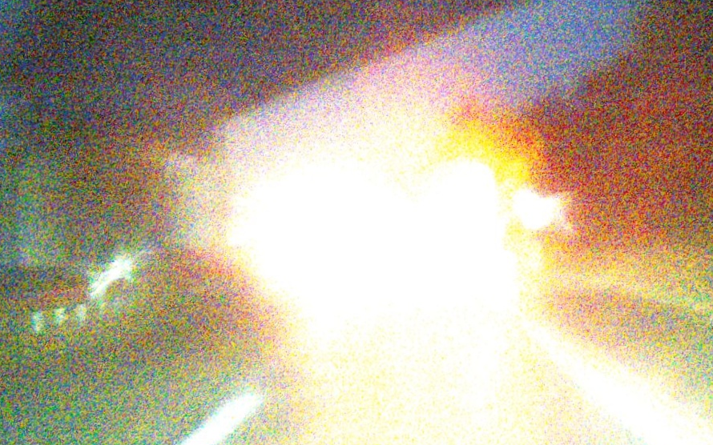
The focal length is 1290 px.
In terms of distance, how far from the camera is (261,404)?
1201cm

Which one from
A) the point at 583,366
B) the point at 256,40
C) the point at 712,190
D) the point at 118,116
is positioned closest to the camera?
the point at 583,366

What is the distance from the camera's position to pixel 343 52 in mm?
32059

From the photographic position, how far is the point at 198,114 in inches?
1740

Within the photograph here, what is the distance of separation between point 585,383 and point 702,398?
270 centimetres

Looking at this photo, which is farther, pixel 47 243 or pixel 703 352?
pixel 47 243

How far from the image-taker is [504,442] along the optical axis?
9.39 meters

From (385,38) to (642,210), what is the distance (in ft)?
89.6

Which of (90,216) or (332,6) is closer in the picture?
(332,6)

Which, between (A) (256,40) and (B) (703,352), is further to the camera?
(A) (256,40)

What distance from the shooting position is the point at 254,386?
12.3 meters

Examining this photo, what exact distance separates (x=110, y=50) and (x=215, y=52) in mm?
2396

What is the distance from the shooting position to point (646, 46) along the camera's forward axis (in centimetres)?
3683

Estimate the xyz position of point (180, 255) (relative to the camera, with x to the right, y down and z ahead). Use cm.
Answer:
(-579, 106, 4347)

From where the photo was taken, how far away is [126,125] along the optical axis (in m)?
42.4

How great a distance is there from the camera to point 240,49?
31.2 metres

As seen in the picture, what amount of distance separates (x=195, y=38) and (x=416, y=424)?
71.6 ft

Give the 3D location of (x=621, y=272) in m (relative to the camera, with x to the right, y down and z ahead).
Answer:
(7.63, 1.38, 36.86)

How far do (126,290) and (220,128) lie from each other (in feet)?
59.9

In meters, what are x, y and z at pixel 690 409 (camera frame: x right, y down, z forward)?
(2.68, 1.43, 10.19)

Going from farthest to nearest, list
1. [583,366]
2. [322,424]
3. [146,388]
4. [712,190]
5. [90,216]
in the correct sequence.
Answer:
[90,216] > [712,190] > [583,366] > [146,388] > [322,424]

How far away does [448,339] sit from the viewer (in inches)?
935

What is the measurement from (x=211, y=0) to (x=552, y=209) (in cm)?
2981
